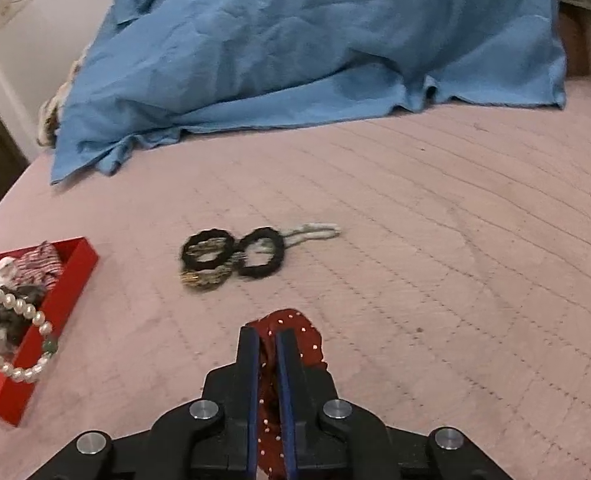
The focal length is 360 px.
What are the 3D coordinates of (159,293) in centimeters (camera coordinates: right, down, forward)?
(-13.2, 5.2, 33.2)

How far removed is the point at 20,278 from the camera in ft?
1.19

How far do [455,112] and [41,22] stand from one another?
1184mm

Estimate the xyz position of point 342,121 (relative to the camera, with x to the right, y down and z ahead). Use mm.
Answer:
(68, -167, 490)

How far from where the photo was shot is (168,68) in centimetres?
54.1

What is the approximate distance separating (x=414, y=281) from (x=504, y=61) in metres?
0.41

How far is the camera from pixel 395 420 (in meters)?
0.20

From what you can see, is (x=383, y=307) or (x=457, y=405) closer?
(x=457, y=405)

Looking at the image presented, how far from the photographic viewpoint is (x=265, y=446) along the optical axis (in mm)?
101

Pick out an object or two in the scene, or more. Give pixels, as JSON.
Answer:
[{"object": "red dotted scrunchie", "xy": [308, 347]}]

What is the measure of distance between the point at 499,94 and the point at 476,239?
0.30 metres

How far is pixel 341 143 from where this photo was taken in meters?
0.44

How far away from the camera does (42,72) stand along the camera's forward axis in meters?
0.91

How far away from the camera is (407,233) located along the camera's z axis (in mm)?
310

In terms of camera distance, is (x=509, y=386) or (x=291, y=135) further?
(x=291, y=135)

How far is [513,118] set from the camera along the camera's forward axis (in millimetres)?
394

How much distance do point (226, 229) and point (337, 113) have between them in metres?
0.25

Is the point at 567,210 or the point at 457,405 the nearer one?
the point at 457,405
